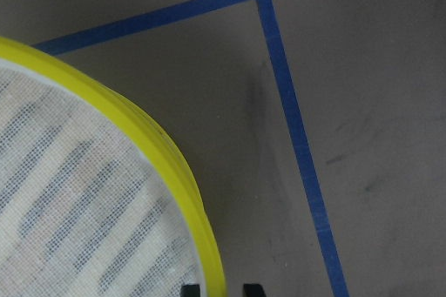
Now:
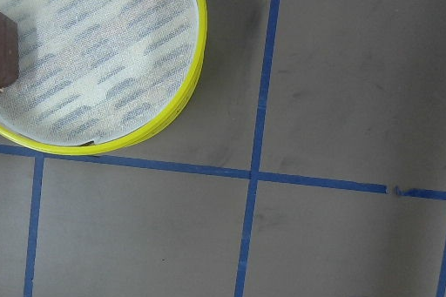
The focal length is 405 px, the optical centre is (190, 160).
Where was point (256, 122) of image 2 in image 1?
[324, 256]
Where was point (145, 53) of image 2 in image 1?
[100, 294]
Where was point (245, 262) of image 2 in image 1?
out of view
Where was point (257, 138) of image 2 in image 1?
[336, 281]
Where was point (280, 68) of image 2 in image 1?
[327, 157]
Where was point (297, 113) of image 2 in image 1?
[383, 215]
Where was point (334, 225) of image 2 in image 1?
out of view
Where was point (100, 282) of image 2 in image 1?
out of view
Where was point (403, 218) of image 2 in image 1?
out of view
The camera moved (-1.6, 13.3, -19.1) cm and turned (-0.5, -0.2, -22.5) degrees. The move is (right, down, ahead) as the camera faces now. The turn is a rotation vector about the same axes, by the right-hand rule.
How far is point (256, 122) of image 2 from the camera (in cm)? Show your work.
Same point in image 1: (324, 256)
Lens distortion: small
Corrected for the turn = (324, 256) rotated by (0.5, 0.2, 22.5) degrees = (279, 297)
Disparity in y = 297 − 122 = 175 px
Pixels from centre = 297 − 160 = 137 px
Depth = (focal length × move down − pixels from centre × move ahead) / disparity = (405 × 13.3 − 137 × (-19.1)) / 175 = (5386.5 − (-2616.7)) / 175 = 8003.2 / 175 = 45.7 cm
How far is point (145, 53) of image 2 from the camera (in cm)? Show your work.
Same point in image 1: (100, 294)
Lens distortion: small
Corrected for the turn = (100, 294) rotated by (0.5, 0.2, 22.5) degrees = (58, 246)
Disparity in y = 246 − 53 = 193 px
Pixels from centre = 246 − 160 = 86 px
Depth = (focal length × move down − pixels from centre × move ahead) / disparity = (405 × 13.3 − 86 × (-19.1)) / 193 = (5386.5 − (-1642.6)) / 193 = 7029.1 / 193 = 36.4 cm
